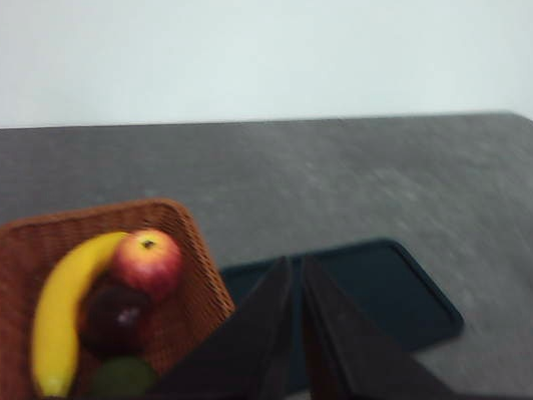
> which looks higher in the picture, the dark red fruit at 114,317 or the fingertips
the fingertips
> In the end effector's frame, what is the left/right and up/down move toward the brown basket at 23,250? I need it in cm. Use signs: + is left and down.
(+27.6, +17.6)
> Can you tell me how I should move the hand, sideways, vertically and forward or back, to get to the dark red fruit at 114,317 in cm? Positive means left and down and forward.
(+15.5, +18.9, +21.1)
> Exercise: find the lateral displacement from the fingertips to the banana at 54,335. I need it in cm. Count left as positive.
+20.3
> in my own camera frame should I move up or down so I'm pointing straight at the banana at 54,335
down
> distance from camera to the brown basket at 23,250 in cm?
46.0
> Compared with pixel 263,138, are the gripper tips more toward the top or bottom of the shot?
bottom
